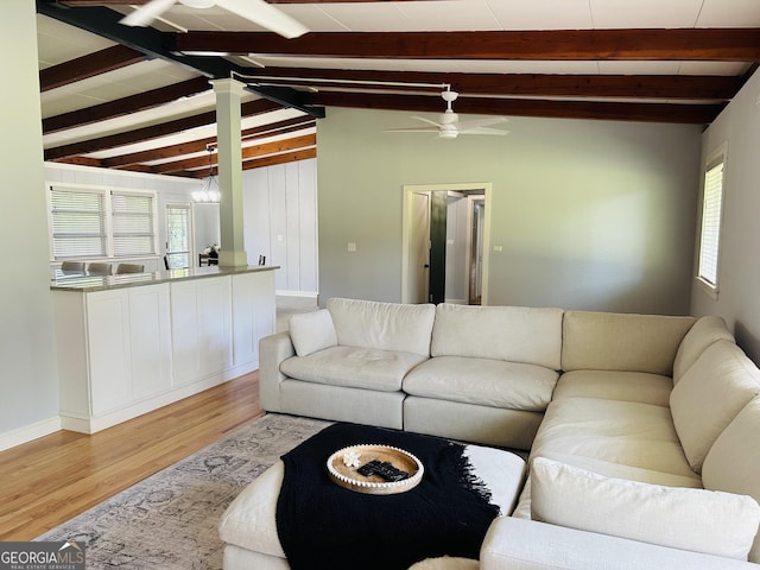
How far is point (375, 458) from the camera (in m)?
2.111
